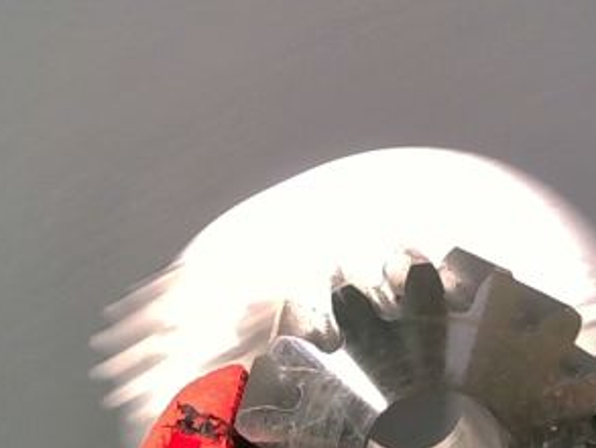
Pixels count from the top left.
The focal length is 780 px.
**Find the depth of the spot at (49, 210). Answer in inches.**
The range from the camera to the spot at (49, 210) is 9in.

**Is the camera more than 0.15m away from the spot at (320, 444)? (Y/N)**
N

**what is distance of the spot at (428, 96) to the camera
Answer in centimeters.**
In this image, the depth of the spot at (428, 96) is roughly 22cm.

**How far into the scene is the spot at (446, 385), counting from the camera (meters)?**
The spot at (446, 385) lies at roughly 0.08m from the camera.

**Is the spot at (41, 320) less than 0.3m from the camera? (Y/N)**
Y

